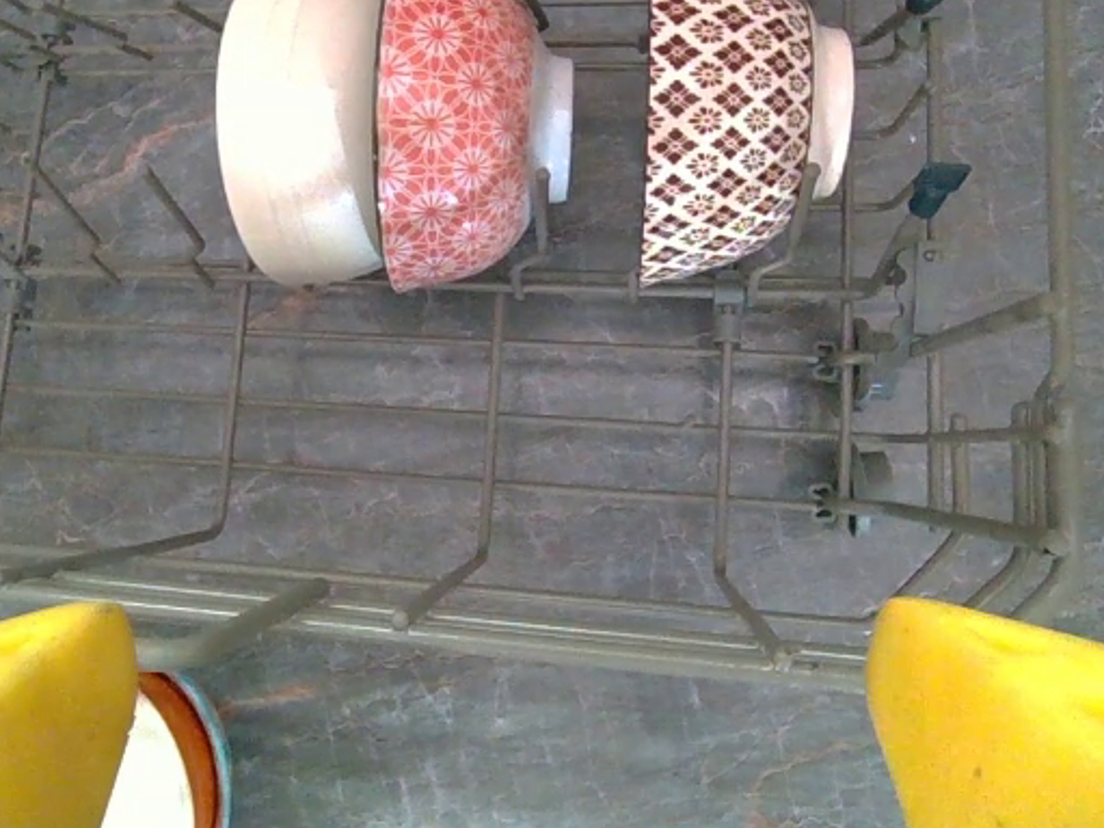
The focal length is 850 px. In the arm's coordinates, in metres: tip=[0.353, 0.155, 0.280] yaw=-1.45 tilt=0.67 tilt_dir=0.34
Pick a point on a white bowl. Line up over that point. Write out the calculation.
White bowl: at (292, 126)
Where the gripper would land: (607, 530)
Error right in the picture ≈ -0.085 m
Error up in the picture ≈ 0.124 m
Picture right, in the arm's axes = (cos(yaw), sin(yaw)) = (cos(-1.45), sin(-1.45)) = (0.121, -0.993)
Picture up, in the arm's axes = (-sin(yaw), cos(yaw)) = (0.993, 0.121)
Move = error right × picture right + error up × picture up = -0.085 × (0.121, -0.993) + 0.124 × (0.993, 0.121) = (0.113, 0.099) m
New position = tip + move = (0.353, 0.155) + (0.113, 0.099) = (0.466, 0.254) m
Distance to move = √(0.113² + 0.099²) = 0.150 m
Lined up already (within 0.02 m)? 0.150 ≥ 0.02, so no
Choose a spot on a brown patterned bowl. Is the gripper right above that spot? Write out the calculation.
Brown patterned bowl: at (726, 104)
Where the gripper would land: (607, 530)
Error right in the picture ≈ 0.041 m
Error up in the picture ≈ 0.119 m
Picture right, in the arm's axes = (cos(yaw), sin(yaw)) = (cos(-1.45), sin(-1.45)) = (0.121, -0.993)
Picture up, in the arm's axes = (-sin(yaw), cos(yaw)) = (0.993, 0.121)
Move = error right × picture right + error up × picture up = 0.041 × (0.121, -0.993) + 0.119 × (0.993, 0.121) = (0.123, -0.026) m
New position = tip + move = (0.353, 0.155) + (0.123, -0.026) = (0.476, 0.129) m
Distance to move = √(0.123² + (-0.026)²) = 0.126 m
Lined up (within 0.02 m)? 0.126 ≥ 0.02, so no
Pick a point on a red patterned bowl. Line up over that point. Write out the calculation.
Red patterned bowl: at (456, 115)
Where the gripper would land: (607, 530)
Error right in the picture ≈ -0.034 m
Error up in the picture ≈ 0.121 m
Picture right, in the arm's axes = (cos(yaw), sin(yaw)) = (cos(-1.45), sin(-1.45)) = (0.121, -0.993)
Picture up, in the arm's axes = (-sin(yaw), cos(yaw)) = (0.993, 0.121)
Move = error right × picture right + error up × picture up = -0.034 × (0.121, -0.993) + 0.121 × (0.993, 0.121) = (0.116, 0.048) m
New position = tip + move = (0.353, 0.155) + (0.116, 0.048) = (0.469, 0.203) m
Distance to move = √(0.116² + 0.048²) = 0.126 m
Lined up already (within 0.02 m)? 0.126 ≥ 0.02, so no
